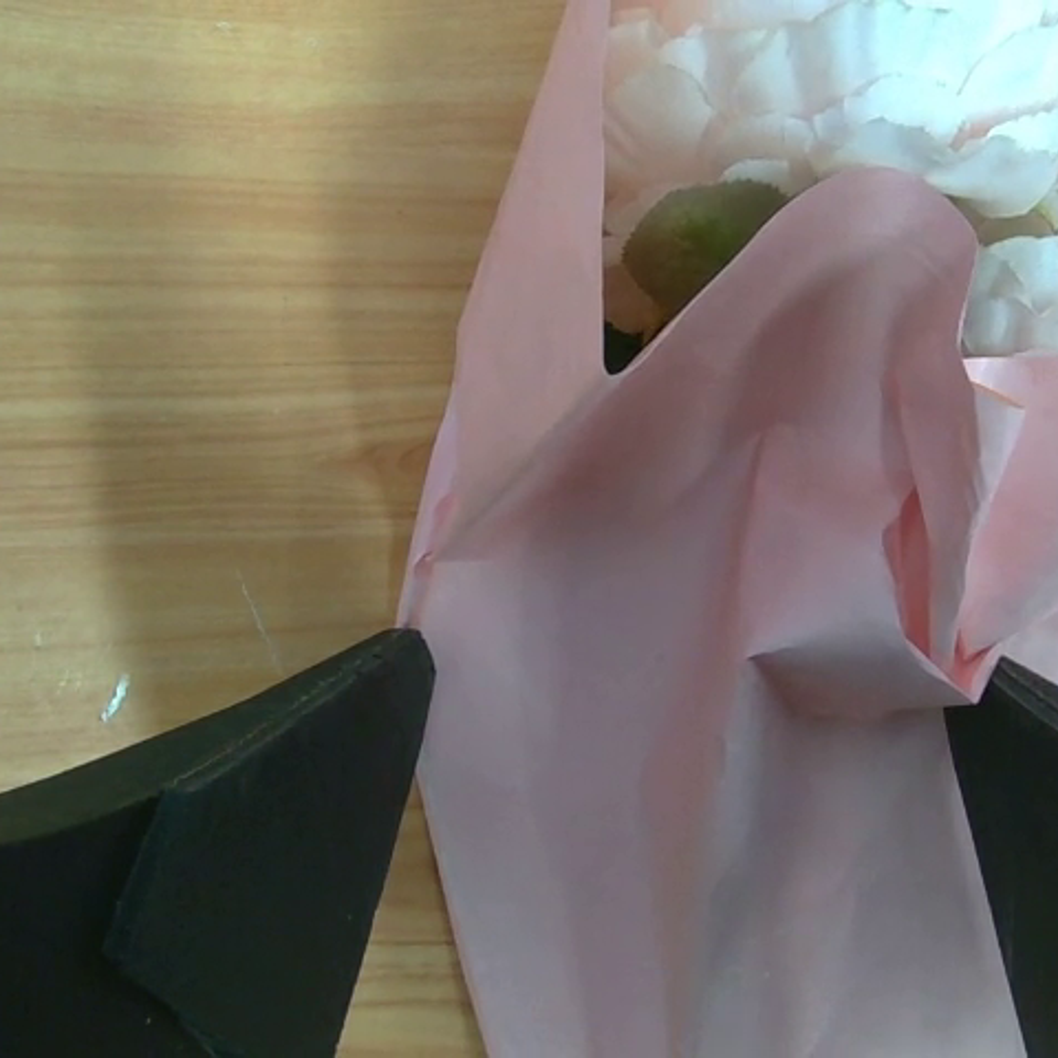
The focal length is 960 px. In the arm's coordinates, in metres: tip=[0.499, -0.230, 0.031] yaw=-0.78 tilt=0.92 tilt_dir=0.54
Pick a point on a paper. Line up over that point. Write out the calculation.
Paper: at (748, 534)
Where the gripper would land: (667, 656)
Gap right in the image ~ 0.004 m
Gap up in the image ~ 0.019 m
Image right, in the arm's axes = (cos(yaw), sin(yaw)) = (cos(-0.78), sin(-0.78)) = (0.711, -0.703)
Image up, in the arm's axes = (-sin(yaw), cos(yaw)) = (0.703, 0.711)
Move = gap right * image right + gap up * image up = 0.004 * (0.711, -0.703) + 0.019 * (0.703, 0.711) = (0.016, 0.011) m
Goal = tip + move = (0.499, -0.230) + (0.016, 0.011) = (0.515, -0.219) m
Distance to move = sqrt(0.016**2 + 0.011**2) = 0.019 m
Already lined up (within 0.02 m)? 0.019 < 0.02, so yes
